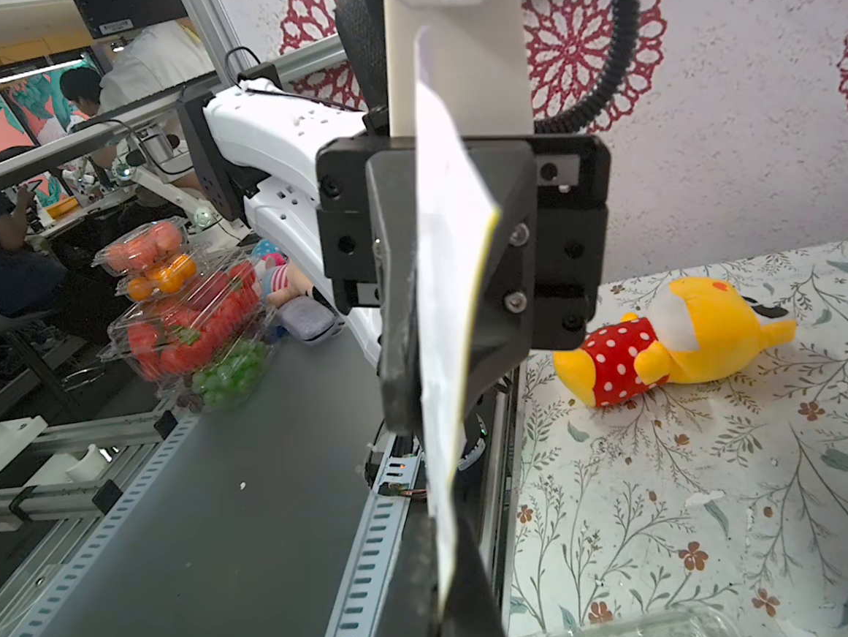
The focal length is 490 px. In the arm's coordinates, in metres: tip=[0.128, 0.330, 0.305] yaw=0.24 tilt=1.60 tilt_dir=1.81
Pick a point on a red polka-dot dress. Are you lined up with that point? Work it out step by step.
Red polka-dot dress: at (622, 364)
Spot straight below the gripper: below the image
Offset right in the image: about 0.102 m
Offset up in the image: about 0.310 m
Image right, in the arm's axes = (cos(yaw), sin(yaw)) = (cos(0.24), sin(0.24)) = (0.971, 0.238)
Image up, in the arm's axes = (-sin(yaw), cos(yaw)) = (-0.238, 0.971)
Move = offset right * image right + offset up * image up = 0.102 * (0.971, 0.238) + 0.310 * (-0.238, 0.971) = (0.025, 0.325) m
Target = tip + move = (0.128, 0.330) + (0.025, 0.325) = (0.153, 0.655) m
Length of the move = sqrt(0.025^2 + 0.325^2) = 0.326 m
Lined up (within 0.02 m)? 0.326 >= 0.02, so no
